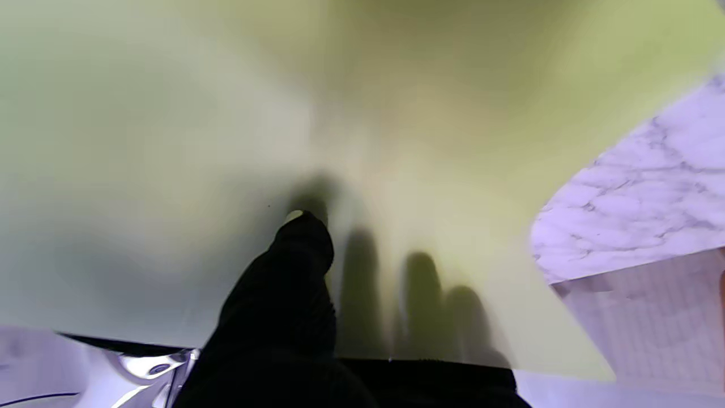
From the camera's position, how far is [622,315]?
0.437 m

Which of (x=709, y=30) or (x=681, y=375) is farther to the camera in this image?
(x=681, y=375)

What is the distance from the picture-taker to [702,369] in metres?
0.357

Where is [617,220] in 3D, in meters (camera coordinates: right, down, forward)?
(0.240, 0.003, 0.282)

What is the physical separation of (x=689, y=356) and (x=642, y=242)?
0.195m

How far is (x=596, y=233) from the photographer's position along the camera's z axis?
1.017 feet

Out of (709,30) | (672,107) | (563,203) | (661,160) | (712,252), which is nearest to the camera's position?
(709,30)

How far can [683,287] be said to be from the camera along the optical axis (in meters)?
0.389

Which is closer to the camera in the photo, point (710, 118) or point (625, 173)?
point (710, 118)

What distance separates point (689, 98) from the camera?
0.163 m

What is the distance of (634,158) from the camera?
20.9cm

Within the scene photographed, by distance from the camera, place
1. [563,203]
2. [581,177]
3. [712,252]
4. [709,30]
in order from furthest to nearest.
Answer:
[712,252], [563,203], [581,177], [709,30]

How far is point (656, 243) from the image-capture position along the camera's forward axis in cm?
30.8

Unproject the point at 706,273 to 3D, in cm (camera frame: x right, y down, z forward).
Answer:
(43.2, 7.0, 37.2)

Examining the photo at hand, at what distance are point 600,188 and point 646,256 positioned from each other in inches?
6.64

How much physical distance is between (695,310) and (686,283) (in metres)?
0.034

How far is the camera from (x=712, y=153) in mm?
193

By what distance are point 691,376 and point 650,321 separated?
2.77 inches

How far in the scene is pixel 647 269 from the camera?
1.380ft

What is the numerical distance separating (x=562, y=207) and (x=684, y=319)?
0.285 meters

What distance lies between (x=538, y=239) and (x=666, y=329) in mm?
238

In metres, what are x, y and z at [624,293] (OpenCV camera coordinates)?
(0.386, 0.110, 0.440)

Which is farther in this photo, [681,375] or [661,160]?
[681,375]
